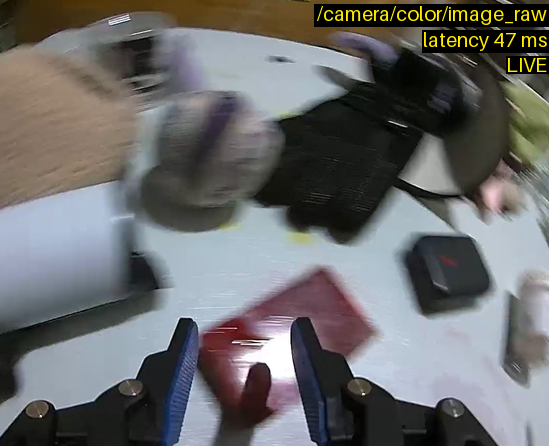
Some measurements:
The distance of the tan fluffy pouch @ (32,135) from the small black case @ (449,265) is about 30cm.
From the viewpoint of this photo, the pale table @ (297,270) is 21cm away.
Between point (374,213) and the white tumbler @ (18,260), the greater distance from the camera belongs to point (374,213).
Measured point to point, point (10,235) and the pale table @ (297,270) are 17cm apart.
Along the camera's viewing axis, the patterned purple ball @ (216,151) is 19cm out.
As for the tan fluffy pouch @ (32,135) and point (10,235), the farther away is the tan fluffy pouch @ (32,135).
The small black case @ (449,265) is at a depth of 22cm.
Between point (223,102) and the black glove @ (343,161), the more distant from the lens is the black glove @ (343,161).
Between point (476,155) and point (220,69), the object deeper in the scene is point (220,69).
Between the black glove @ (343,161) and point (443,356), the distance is 17cm.
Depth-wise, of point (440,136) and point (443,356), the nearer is point (443,356).
